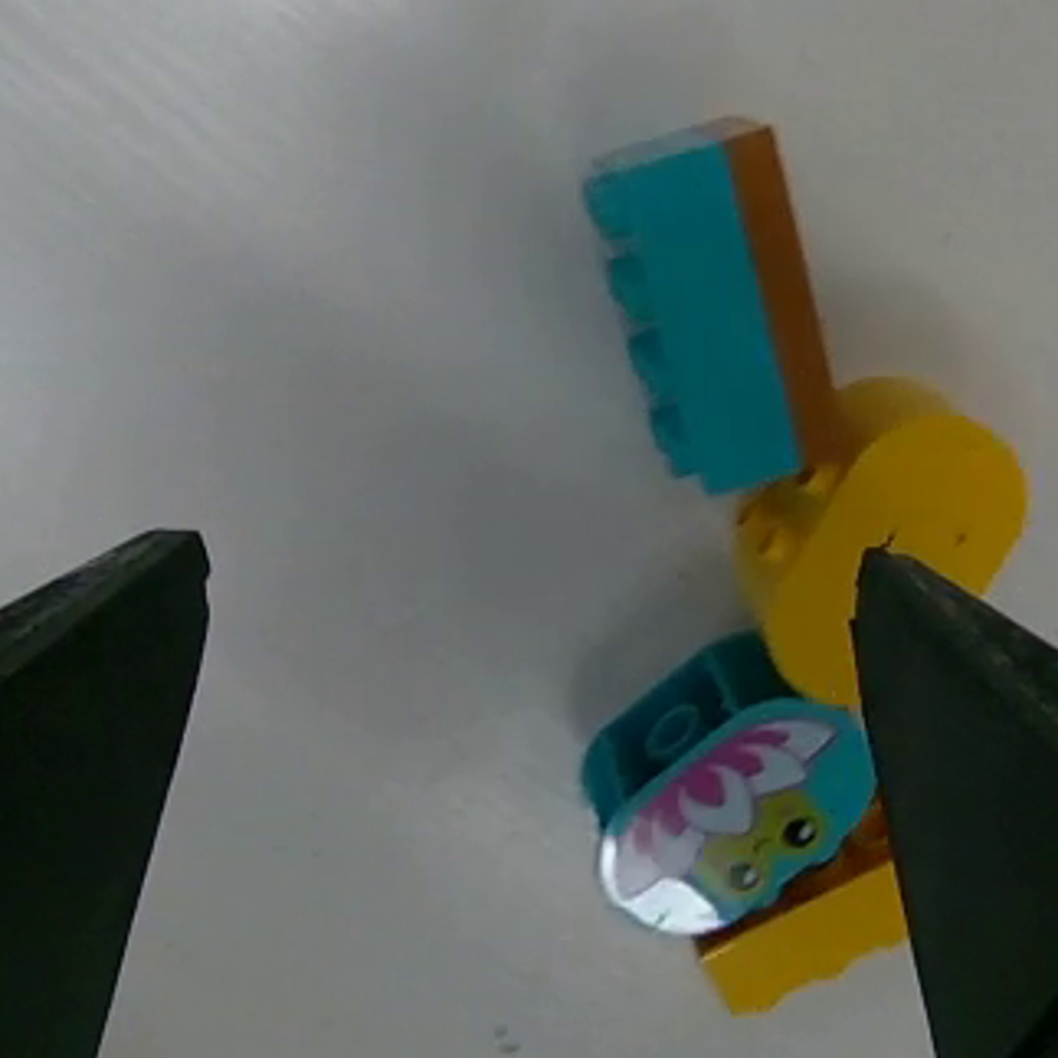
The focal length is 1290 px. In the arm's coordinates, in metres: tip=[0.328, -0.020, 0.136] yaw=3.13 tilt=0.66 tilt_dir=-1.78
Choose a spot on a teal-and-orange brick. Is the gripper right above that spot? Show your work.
Teal-and-orange brick: pixel (699, 302)
Spot straight below the gripper: (460, 376)
Error right in the image: about 0.041 m
Error up in the image: about 0.019 m
Image right, in the arm's axes = (cos(yaw), sin(yaw)) = (cos(3.13), sin(3.13)) = (-1.000, 0.012)
Image up, in the arm's axes = (-sin(yaw), cos(yaw)) = (-0.012, -1.000)
Move = error right * image right + error up * image up = 0.041 * (-1.000, 0.012) + 0.019 * (-0.012, -1.000) = (-0.041, -0.019) m
Goal = tip + move = (0.328, -0.020) + (-0.041, -0.019) = (0.287, -0.039) m
Length of the move = sqrt((-0.041)^2 + (-0.019)^2) = 0.045 m
Lined up (within 0.02 m)? 0.045 >= 0.02, so no
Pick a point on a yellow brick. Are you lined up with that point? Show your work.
Yellow brick: pixel (804, 941)
Spot straight below the gripper: (460, 376)
Error right in the image: about 0.069 m
Error up in the image: about -0.119 m
Image right, in the arm's axes = (cos(yaw), sin(yaw)) = (cos(3.13), sin(3.13)) = (-1.000, 0.012)
Image up, in the arm's axes = (-sin(yaw), cos(yaw)) = (-0.012, -1.000)
Move = error right * image right + error up * image up = 0.069 * (-1.000, 0.012) + (-0.119) * (-0.012, -1.000) = (-0.068, 0.120) m
Goal = tip + move = (0.328, -0.020) + (-0.068, 0.120) = (0.260, 0.100) m
Length of the move = sqrt((-0.068)^2 + 0.120^2) = 0.138 m
Lined up (within 0.02 m)? 0.138 >= 0.02, so no
